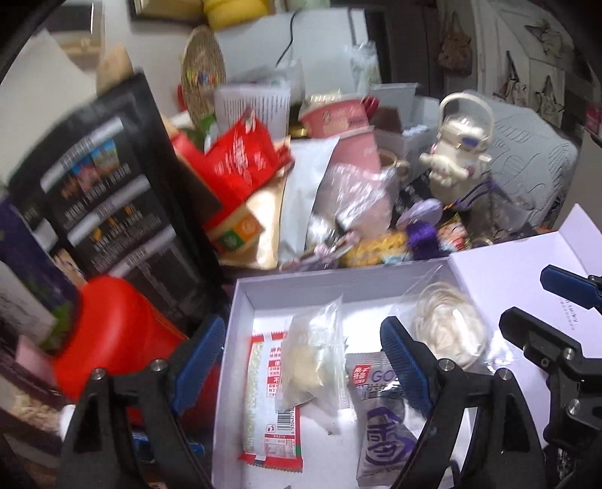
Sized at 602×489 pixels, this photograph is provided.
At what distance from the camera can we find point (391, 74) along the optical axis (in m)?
2.508

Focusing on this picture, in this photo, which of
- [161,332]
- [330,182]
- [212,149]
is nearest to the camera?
[161,332]

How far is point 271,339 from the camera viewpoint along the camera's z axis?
22.3cm

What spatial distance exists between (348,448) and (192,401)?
160 millimetres

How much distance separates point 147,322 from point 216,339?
58 millimetres

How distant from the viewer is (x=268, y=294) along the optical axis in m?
0.238

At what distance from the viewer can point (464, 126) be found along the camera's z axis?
0.767ft

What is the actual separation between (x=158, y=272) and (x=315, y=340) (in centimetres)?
14.6

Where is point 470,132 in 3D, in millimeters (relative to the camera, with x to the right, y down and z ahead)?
(243, -173, 228)

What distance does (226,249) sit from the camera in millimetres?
213

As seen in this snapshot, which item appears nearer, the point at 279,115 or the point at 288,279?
the point at 288,279

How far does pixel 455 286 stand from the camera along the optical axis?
189 millimetres

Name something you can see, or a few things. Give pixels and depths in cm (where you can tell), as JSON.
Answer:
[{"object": "red canister", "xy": [113, 331], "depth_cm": 9.2}, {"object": "clear bag", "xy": [316, 361]}, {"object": "white box", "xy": [241, 301], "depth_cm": 22.4}, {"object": "red-and-white packet", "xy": [269, 399], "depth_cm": 17.6}, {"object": "purple sachet", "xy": [380, 421], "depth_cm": 12.6}]

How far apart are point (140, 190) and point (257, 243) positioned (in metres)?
0.130

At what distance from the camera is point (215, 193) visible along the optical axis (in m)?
0.180

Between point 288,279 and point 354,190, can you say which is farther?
point 288,279

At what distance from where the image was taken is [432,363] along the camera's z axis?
71 mm

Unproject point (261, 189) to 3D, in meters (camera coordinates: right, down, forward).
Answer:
(-0.046, -0.079, 0.269)
